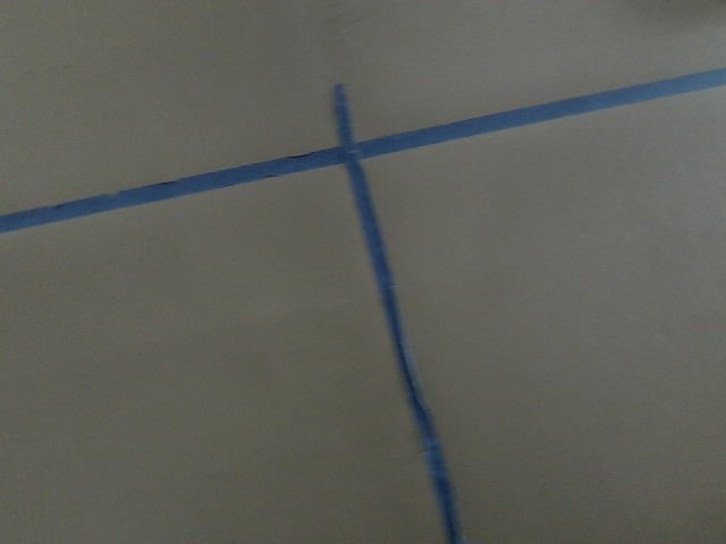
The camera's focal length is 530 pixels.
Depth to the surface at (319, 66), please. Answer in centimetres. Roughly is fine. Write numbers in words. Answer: thirty centimetres
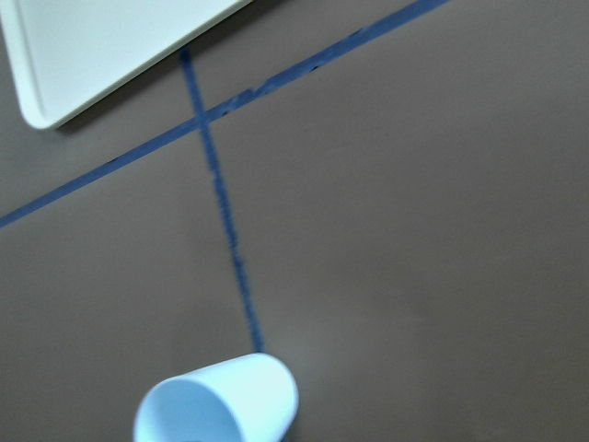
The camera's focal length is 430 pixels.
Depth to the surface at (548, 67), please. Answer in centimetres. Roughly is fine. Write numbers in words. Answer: twenty-four centimetres
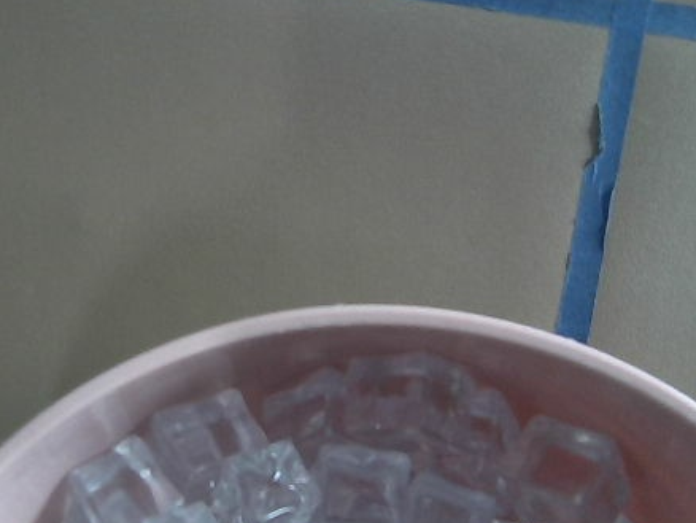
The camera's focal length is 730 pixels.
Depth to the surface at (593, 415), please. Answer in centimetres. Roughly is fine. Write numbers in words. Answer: seventeen centimetres
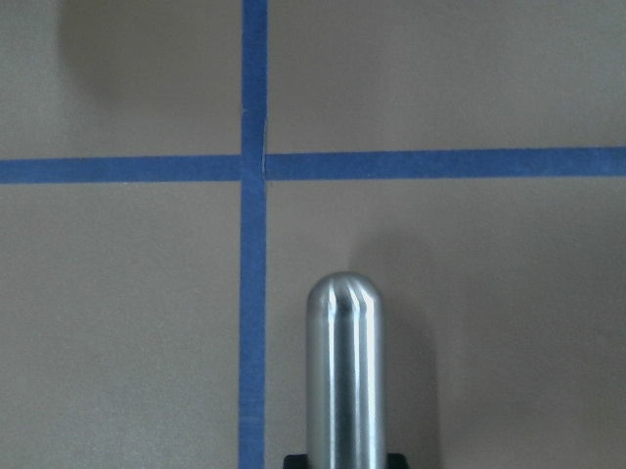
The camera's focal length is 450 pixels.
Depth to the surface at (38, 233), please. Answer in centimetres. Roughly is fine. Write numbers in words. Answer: eighteen centimetres
